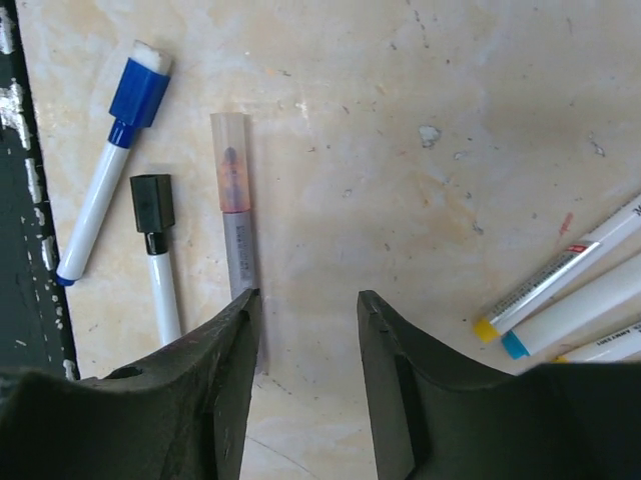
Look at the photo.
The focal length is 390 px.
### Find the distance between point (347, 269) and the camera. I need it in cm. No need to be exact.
17

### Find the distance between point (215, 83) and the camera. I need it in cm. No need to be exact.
16

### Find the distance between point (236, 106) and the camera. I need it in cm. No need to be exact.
16

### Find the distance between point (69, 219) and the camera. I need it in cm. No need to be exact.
18

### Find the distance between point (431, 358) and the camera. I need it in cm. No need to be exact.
8

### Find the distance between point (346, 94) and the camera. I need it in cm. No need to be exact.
15

